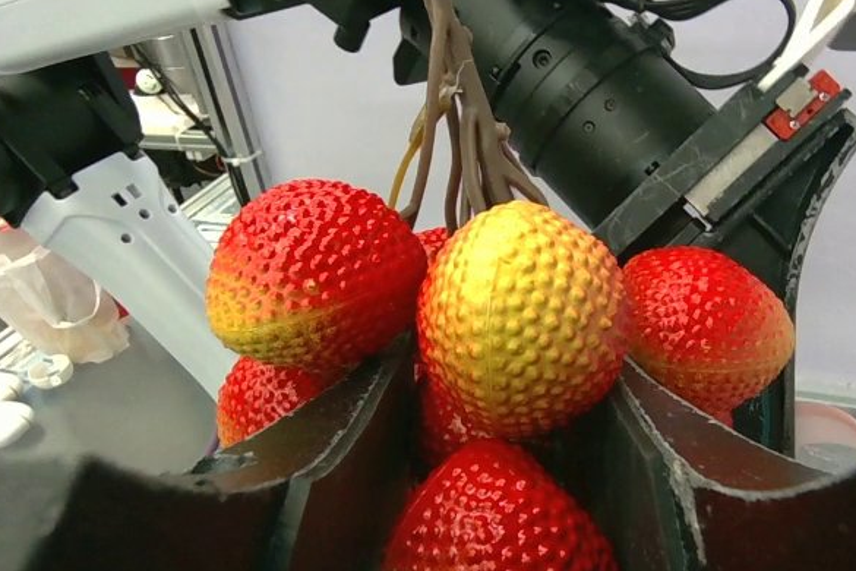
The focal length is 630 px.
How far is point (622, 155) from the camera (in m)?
0.191
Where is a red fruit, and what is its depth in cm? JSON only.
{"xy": [498, 552], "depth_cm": 8.6}
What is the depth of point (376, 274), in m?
0.110
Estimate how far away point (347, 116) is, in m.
0.644
